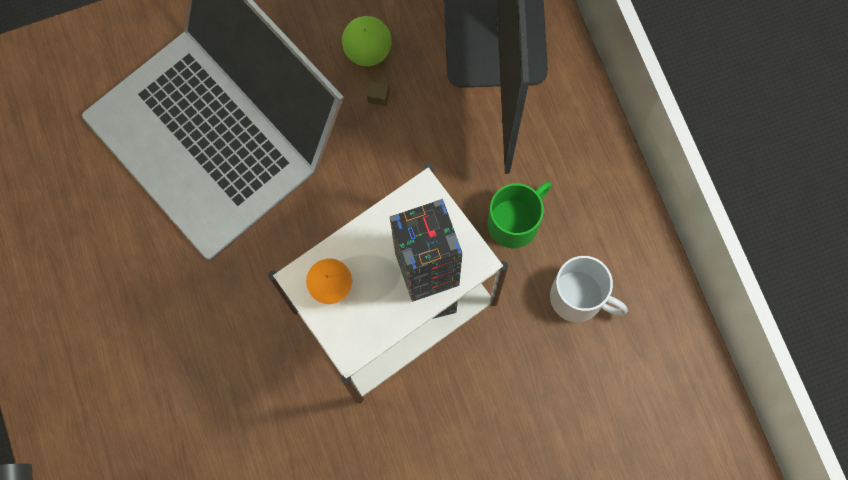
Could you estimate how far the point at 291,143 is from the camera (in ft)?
6.04

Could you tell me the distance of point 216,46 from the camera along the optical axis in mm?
1849

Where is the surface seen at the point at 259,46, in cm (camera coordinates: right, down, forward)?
(-25.7, -30.3, 175.1)

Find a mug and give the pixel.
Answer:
[583, 290]

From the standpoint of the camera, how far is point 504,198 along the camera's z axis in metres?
1.81

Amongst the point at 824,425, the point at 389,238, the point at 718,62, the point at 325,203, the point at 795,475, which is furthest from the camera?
the point at 718,62

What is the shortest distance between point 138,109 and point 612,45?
79.5cm

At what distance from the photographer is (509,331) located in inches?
70.20

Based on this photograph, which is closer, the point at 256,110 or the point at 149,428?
the point at 149,428

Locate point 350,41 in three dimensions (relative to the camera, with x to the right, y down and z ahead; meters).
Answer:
(-0.121, -0.326, 1.836)

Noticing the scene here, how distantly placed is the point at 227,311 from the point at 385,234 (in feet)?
1.24

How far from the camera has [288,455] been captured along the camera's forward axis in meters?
1.74

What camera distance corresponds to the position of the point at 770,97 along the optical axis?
2.70m

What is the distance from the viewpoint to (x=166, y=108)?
1868mm

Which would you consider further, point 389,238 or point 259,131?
point 259,131

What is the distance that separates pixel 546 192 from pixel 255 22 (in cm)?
53.1

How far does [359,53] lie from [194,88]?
0.29 metres

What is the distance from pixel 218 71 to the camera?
6.183 feet
